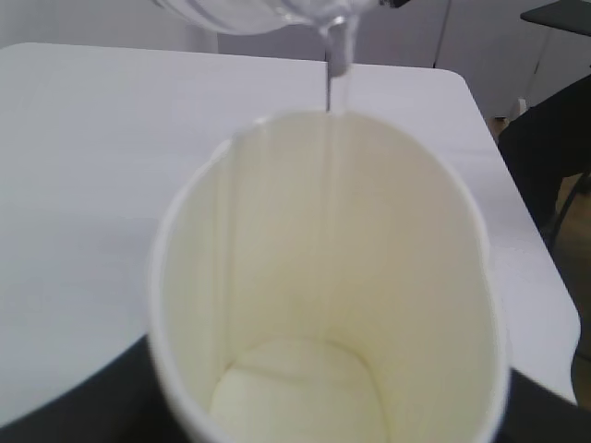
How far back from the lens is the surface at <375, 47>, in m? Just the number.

1.409

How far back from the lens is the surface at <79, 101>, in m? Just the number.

0.469

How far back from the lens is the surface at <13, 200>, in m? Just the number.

0.343

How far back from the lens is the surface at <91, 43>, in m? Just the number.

0.715

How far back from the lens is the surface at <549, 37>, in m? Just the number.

1.404

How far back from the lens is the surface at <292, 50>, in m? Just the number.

1.401

